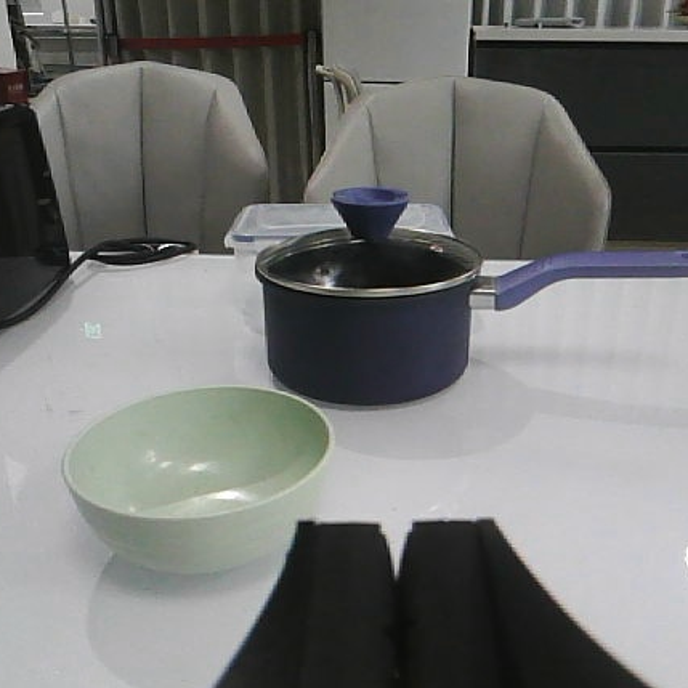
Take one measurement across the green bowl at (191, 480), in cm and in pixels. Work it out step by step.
True span ≈ 13.5 cm
Edge pixels: (77, 505), (327, 455)
Apparent span = √((327 - 77)² + (505 - 455)²) = 255 px
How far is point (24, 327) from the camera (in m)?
0.733
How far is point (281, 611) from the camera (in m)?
0.091
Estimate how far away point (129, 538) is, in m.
0.383
